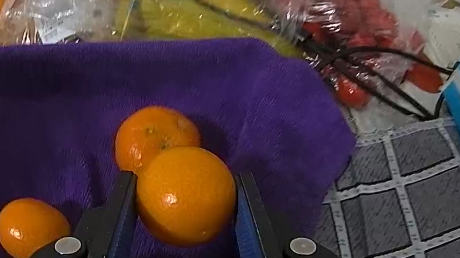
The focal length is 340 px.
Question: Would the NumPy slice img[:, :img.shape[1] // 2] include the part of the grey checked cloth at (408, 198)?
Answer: No

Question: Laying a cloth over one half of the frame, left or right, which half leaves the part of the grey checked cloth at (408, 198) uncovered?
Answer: Left

